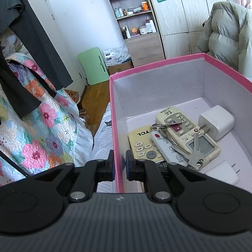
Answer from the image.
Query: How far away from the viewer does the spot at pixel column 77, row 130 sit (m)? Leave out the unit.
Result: 1.037
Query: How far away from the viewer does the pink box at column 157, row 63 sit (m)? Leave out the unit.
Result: 0.249
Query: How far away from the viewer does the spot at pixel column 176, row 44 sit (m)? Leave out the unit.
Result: 1.576
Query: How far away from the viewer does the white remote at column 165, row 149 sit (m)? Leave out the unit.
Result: 0.213
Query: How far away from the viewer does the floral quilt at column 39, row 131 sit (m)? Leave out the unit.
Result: 0.749
